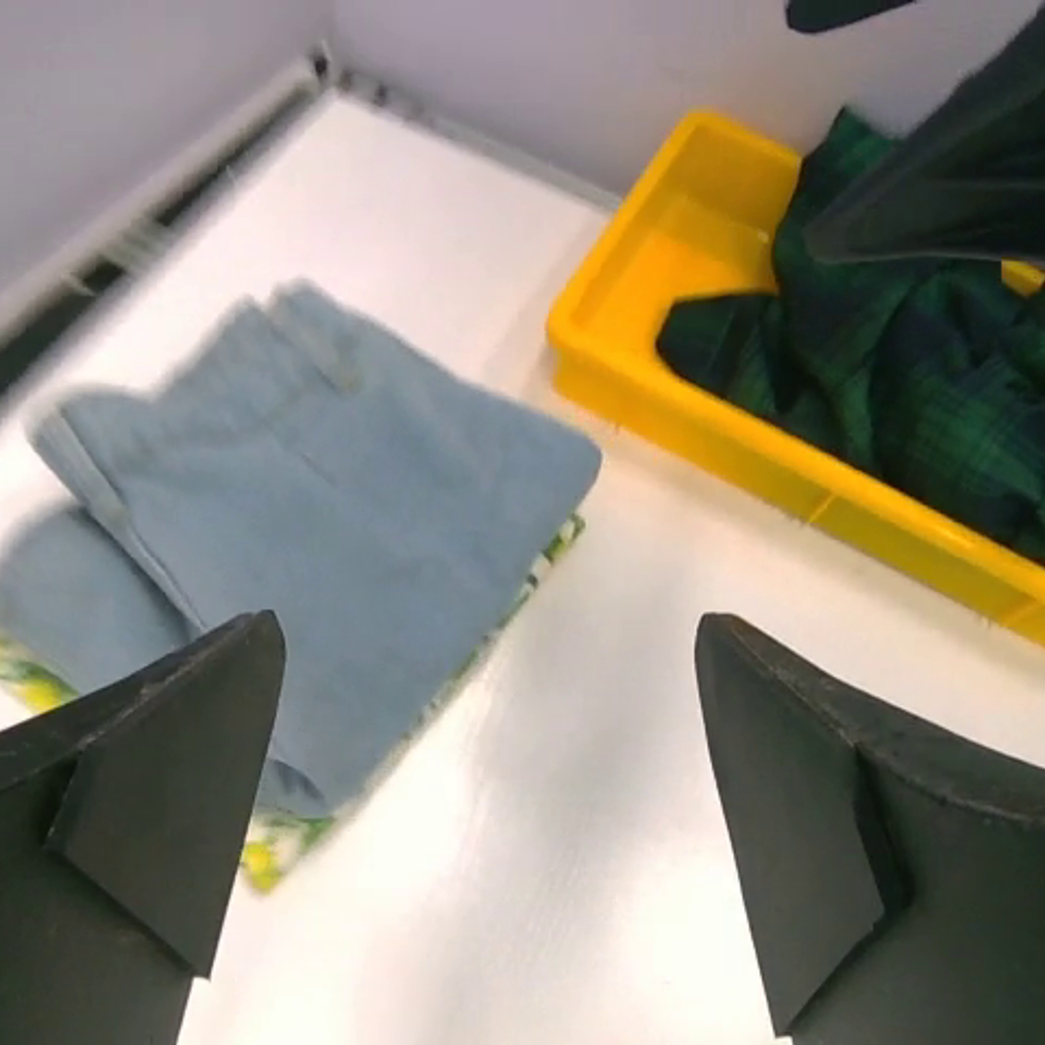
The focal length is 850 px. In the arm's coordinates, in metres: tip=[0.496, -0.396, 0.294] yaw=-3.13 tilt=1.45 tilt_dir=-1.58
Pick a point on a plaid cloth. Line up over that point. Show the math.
Plaid cloth: pixel (1043, 419)
Going straight down, the gripper lands at: (422, 892)
Gap right in the picture ≈ 0.301 m
Gap up in the picture ≈ 0.213 m
Picture right, in the arm's axes = (cos(yaw), sin(yaw)) = (cos(-3.13), sin(-3.13)) = (-1.000, -0.012)
Picture up, in the arm's axes = (-sin(yaw), cos(yaw)) = (0.012, -1.000)
Move = gap right × picture right + gap up × picture up = 0.301 × (-1.000, -0.012) + 0.213 × (0.012, -1.000) = (-0.298, -0.217) m
Goal = tip + move = (0.496, -0.396) + (-0.298, -0.217) = (0.198, -0.613) m
Distance to move = √((-0.298)² + (-0.217)²) = 0.369 m
Lined up before the move (within 0.02 m)? 0.369 ≥ 0.02, so no
